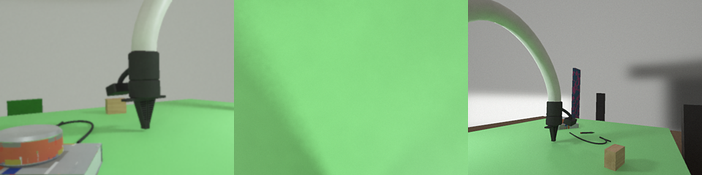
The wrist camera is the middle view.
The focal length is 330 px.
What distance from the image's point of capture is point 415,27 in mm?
85

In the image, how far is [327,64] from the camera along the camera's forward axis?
8.4cm

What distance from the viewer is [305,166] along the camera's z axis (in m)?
0.09

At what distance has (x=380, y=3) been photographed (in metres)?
0.08

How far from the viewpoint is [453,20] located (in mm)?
86

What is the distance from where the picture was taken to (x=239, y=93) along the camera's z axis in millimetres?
82

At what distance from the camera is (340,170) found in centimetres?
9.1

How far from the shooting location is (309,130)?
0.286 ft

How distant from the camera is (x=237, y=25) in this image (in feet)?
0.26
